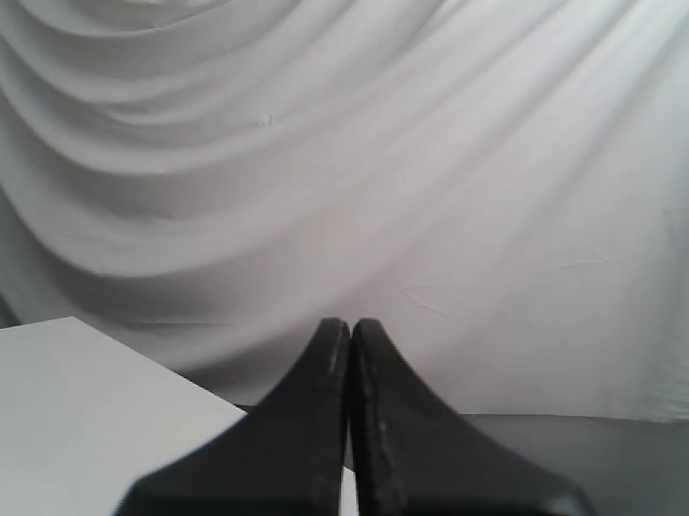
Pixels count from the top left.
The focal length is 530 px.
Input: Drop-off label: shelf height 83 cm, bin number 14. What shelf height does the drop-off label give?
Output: The label gives a shelf height of 83 cm.
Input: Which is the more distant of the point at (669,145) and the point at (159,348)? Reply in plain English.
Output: The point at (159,348) lies farther out.
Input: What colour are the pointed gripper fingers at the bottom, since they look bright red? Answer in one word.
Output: Black
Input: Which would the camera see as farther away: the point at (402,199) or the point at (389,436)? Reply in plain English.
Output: The point at (402,199) is more distant.
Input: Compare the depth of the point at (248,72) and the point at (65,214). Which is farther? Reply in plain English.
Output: Farther: the point at (65,214)
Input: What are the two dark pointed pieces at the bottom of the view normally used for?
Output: Gripping and picking things up
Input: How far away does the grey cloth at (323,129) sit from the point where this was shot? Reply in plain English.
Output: The grey cloth at (323,129) sits about 93.5 cm away.
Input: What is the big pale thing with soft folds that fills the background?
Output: It is a hanging sheet of cloth or similar material used as a backdrop.
